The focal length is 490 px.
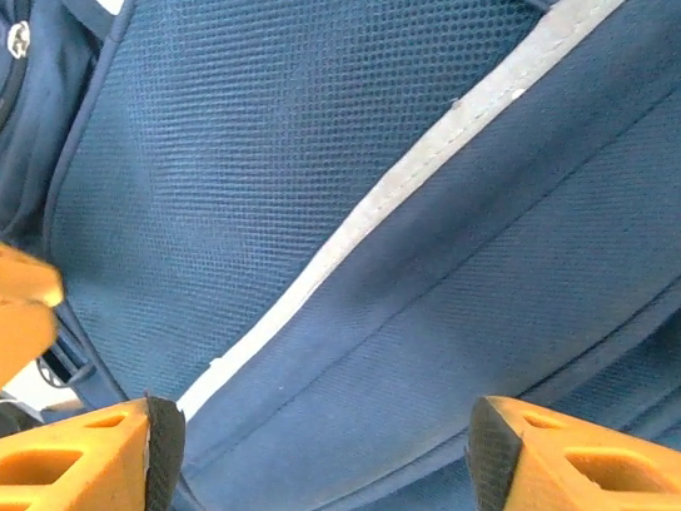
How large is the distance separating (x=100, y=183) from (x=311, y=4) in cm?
10.2

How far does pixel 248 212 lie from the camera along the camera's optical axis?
14.8 cm

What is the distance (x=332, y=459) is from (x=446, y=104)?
100 mm

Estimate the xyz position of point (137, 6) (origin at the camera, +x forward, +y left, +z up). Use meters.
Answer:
(0.146, 0.063, 0.077)

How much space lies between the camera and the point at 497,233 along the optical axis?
0.364 feet

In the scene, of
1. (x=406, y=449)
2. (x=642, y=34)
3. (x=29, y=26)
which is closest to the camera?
(x=642, y=34)

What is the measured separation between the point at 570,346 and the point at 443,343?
0.027m

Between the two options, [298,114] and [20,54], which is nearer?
[298,114]

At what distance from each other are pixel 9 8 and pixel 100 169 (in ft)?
0.256

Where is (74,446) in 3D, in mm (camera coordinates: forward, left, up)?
(71, 39, -28)

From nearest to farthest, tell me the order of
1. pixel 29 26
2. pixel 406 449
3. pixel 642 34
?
pixel 642 34, pixel 406 449, pixel 29 26

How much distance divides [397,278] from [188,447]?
0.114 m

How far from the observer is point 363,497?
137mm

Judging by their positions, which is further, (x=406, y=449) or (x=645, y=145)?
(x=406, y=449)

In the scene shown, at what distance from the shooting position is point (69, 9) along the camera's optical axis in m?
0.161

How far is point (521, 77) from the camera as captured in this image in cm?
10.1

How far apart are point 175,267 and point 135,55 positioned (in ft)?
0.229

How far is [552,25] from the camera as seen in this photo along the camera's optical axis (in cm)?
9.7

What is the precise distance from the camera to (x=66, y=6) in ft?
0.526

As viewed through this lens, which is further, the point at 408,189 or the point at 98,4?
the point at 98,4

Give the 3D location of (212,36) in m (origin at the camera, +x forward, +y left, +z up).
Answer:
(0.137, 0.037, 0.062)

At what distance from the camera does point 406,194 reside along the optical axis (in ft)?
0.380

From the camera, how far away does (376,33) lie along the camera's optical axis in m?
0.115
